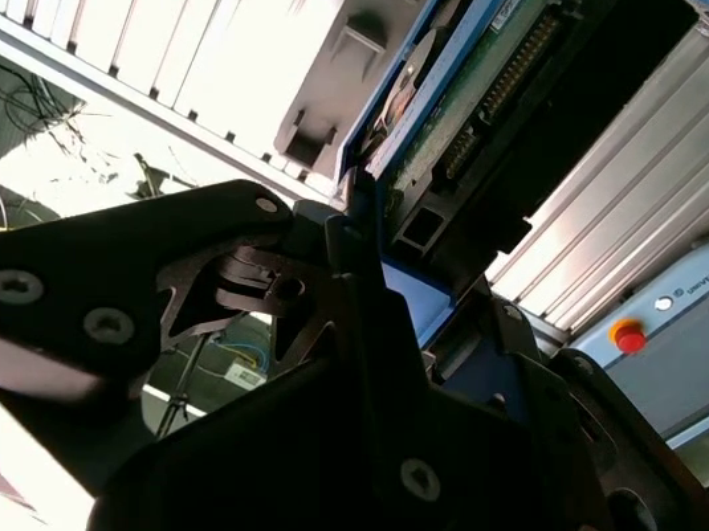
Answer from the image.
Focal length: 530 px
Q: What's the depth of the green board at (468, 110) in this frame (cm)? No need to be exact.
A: ~12 cm
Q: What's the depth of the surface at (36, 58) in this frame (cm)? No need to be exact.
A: ~48 cm
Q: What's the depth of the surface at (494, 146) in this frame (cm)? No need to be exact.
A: ~12 cm
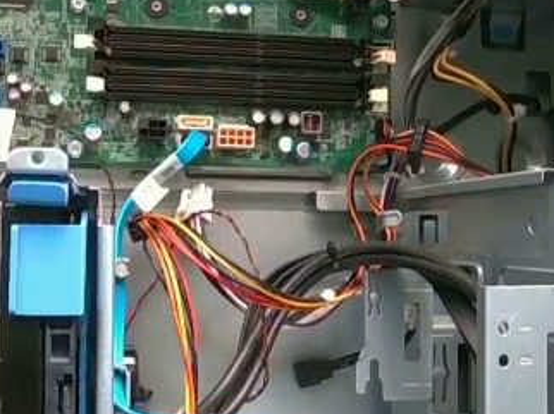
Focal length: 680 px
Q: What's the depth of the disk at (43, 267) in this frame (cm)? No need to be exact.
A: ~19 cm
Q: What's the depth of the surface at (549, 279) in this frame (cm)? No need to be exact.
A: ~24 cm
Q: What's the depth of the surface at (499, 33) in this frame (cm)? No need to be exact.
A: ~40 cm
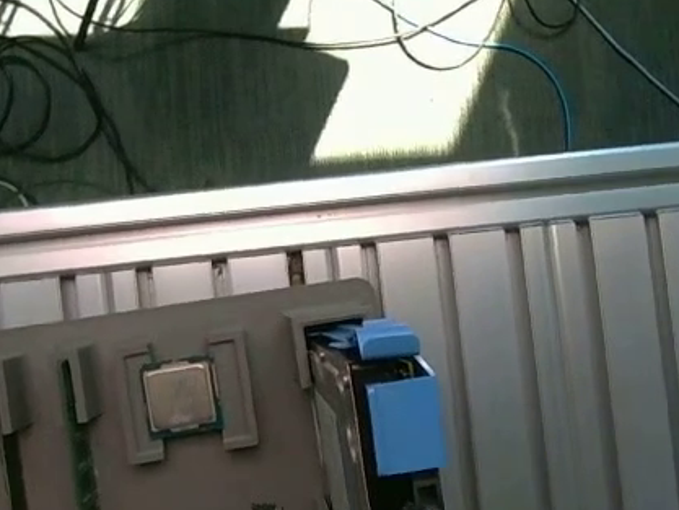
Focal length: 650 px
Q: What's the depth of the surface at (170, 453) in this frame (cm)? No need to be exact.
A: ~32 cm
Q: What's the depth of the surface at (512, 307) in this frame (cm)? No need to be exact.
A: ~36 cm
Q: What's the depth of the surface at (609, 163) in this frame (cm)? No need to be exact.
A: ~37 cm
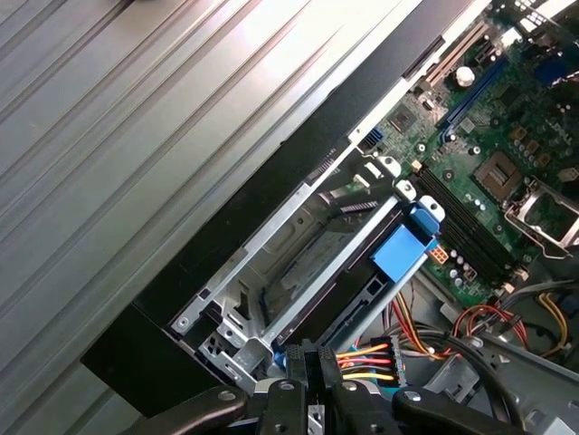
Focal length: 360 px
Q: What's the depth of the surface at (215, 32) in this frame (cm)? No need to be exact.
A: ~34 cm
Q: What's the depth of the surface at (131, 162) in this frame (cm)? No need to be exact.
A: ~33 cm
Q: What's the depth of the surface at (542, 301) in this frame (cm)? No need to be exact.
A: ~33 cm
